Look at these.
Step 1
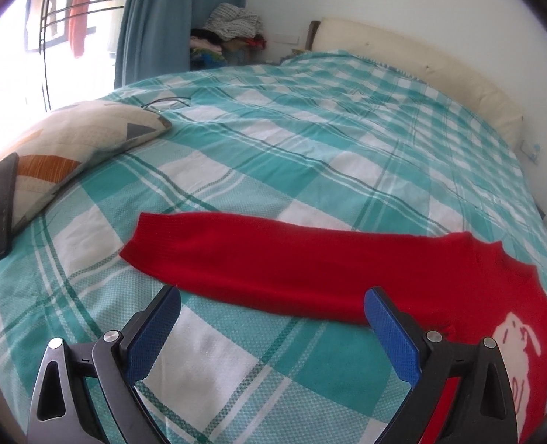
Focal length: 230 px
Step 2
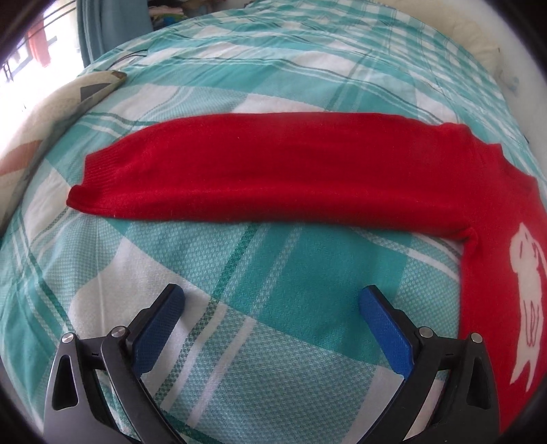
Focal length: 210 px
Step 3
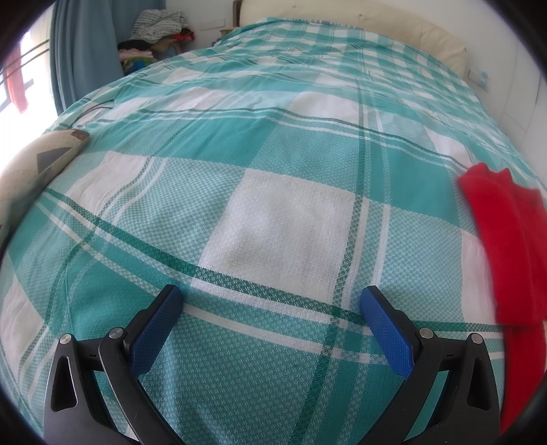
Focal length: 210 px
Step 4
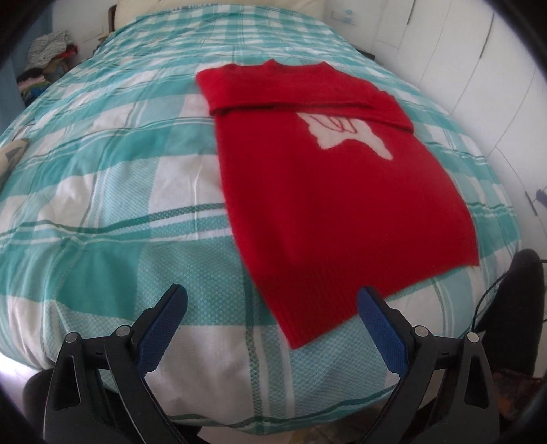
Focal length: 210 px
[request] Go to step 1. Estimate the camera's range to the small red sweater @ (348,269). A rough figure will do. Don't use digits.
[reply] Two hundred two millimetres
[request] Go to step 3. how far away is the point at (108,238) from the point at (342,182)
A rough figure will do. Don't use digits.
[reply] One hundred sixty-three millimetres
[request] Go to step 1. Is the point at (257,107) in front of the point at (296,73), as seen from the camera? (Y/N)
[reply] Y
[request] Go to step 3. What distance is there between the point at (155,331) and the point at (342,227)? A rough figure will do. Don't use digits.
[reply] One hundred six millimetres
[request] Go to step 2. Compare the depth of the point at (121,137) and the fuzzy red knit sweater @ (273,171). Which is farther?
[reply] The point at (121,137)
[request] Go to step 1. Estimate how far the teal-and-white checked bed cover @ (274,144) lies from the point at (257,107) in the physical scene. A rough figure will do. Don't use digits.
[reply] Two hundred nine millimetres
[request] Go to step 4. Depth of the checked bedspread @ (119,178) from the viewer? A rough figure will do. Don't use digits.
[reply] One hundred seventy-seven millimetres
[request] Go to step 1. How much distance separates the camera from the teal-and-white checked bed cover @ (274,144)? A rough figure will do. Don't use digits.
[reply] Three hundred sixty-six millimetres
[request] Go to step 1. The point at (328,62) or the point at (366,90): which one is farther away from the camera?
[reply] The point at (328,62)
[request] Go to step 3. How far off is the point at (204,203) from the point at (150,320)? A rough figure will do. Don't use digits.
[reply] Seventy-seven millimetres
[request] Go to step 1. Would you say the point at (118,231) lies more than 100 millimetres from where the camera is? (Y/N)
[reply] Y
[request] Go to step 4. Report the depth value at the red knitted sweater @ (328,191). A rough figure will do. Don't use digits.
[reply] One hundred eighty-seven millimetres
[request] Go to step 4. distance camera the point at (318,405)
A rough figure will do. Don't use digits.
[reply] One hundred one millimetres
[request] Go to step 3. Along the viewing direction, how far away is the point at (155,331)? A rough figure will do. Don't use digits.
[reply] Sixty-eight millimetres
